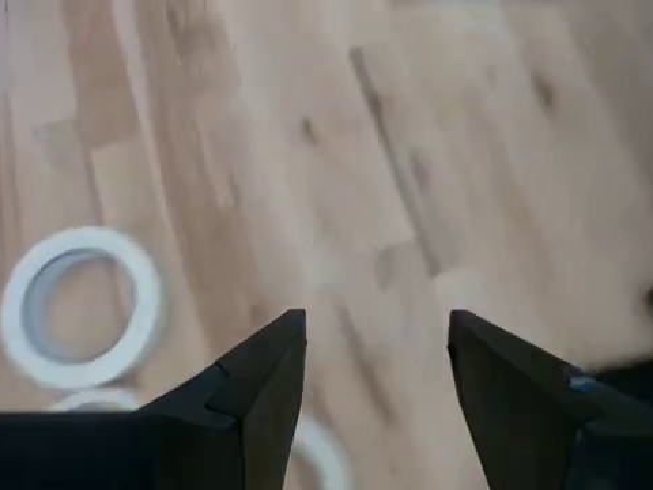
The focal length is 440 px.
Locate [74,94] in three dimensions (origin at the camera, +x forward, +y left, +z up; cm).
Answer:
(36.6, 20.8, 12.4)

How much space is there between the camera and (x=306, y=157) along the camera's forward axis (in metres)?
0.343

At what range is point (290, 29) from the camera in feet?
1.203

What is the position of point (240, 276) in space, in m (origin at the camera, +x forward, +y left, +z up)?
(0.327, 0.064, -0.024)

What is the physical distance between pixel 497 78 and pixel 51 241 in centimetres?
36.1

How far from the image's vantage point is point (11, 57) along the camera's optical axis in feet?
1.235

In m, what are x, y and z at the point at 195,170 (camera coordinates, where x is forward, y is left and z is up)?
(0.346, 0.102, 0.058)

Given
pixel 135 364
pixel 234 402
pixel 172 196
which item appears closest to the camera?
pixel 234 402

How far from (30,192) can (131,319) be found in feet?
0.467

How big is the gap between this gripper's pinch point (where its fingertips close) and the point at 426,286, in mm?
217

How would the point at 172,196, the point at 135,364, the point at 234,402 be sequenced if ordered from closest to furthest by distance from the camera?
the point at 234,402, the point at 135,364, the point at 172,196

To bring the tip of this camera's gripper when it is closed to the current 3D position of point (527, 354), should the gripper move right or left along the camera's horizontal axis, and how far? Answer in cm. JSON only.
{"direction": "right", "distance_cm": 2.3}

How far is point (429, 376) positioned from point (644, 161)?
231mm

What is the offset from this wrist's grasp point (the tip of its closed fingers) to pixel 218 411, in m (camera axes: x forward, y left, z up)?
(-0.050, 0.027, -0.003)

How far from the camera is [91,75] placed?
1.210 ft

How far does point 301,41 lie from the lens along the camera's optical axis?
1.193 feet

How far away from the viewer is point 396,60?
0.355 m

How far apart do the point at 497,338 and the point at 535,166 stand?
286mm

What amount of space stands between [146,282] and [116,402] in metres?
0.082

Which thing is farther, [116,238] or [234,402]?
[116,238]

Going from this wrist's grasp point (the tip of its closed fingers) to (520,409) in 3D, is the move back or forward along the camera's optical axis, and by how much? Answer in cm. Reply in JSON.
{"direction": "back", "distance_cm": 3.7}

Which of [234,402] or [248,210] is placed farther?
[248,210]

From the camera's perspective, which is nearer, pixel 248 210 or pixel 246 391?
pixel 246 391

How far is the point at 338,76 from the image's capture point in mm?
355

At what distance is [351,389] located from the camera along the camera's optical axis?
0.306 m

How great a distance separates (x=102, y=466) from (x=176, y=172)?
334mm

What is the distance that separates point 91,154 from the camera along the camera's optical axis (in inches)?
13.94
